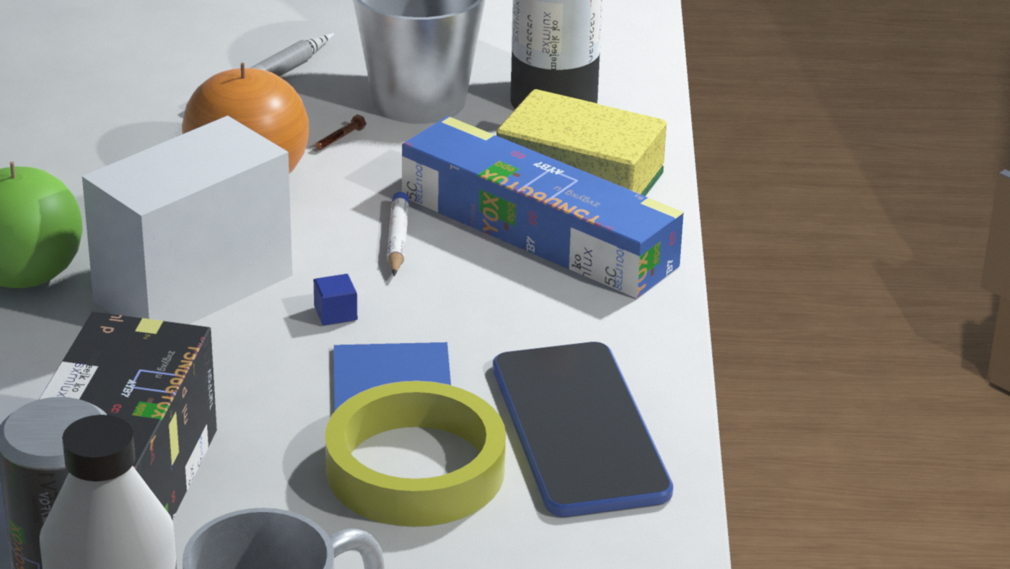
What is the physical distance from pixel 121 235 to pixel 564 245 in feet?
0.89

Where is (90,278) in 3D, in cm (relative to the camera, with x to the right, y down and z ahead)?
(-25.0, -0.4, 143.2)

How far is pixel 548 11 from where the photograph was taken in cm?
155.6

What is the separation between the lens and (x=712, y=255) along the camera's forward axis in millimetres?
2894

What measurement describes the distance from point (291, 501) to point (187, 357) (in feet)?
0.31

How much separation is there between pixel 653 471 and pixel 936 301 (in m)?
1.61

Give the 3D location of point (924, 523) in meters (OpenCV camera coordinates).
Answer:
(0.437, 0.249, 2.475)

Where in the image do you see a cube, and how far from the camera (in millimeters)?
(335, 299), 1386 millimeters

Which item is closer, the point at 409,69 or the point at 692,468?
the point at 692,468

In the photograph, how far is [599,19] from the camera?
1581 millimetres

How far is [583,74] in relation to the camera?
1588 mm

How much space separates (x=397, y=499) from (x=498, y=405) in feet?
0.40

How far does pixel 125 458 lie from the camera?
3.311ft

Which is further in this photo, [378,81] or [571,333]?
[378,81]

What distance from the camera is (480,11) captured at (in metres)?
1.56

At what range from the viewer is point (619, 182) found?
149.2 centimetres

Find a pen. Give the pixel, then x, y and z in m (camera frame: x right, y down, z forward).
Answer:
[397, 231], at (-0.066, -0.033, 1.463)

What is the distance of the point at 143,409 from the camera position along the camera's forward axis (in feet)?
3.96

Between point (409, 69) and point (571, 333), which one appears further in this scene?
point (409, 69)
